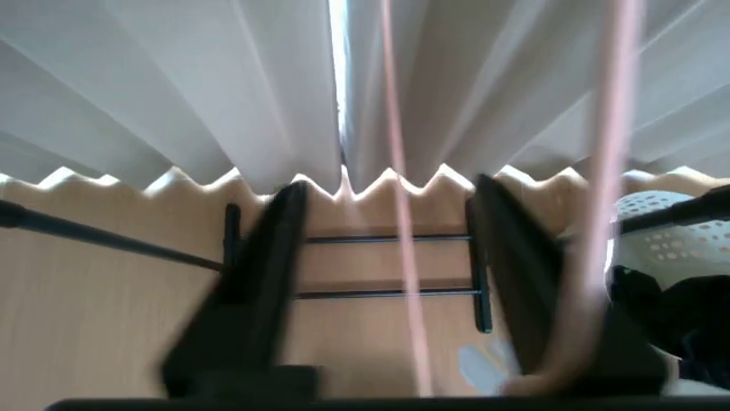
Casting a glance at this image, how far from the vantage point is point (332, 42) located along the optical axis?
0.527m

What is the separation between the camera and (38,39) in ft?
1.696

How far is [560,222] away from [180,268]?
1.197 m

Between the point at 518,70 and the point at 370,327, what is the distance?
78.5 centimetres

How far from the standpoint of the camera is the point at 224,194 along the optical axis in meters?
1.204

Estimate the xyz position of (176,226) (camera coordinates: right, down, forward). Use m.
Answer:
(-0.583, 0.067, 1.171)

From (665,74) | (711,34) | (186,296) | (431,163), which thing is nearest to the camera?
(711,34)

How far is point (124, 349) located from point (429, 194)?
1.020 metres

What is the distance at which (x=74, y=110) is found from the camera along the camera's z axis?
0.750m

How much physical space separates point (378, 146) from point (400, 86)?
0.221m

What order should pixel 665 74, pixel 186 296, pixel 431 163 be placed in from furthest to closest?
pixel 186 296 → pixel 431 163 → pixel 665 74

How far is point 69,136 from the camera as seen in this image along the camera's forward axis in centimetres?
83.7

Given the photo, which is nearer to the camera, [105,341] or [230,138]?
[230,138]

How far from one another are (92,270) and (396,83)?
1073 millimetres

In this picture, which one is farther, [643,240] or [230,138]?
[643,240]

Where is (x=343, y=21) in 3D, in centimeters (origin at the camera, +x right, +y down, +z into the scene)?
(-2.2, -23.9, 48.2)

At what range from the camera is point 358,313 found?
110.9cm

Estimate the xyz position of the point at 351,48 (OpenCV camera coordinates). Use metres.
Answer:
(-0.013, -0.224, 0.531)

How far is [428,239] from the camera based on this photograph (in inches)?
45.91

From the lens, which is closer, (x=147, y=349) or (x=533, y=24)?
(x=533, y=24)

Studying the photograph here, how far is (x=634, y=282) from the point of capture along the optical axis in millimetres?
1075

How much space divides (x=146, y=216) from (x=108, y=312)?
0.987ft

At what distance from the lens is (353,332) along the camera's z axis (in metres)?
1.093
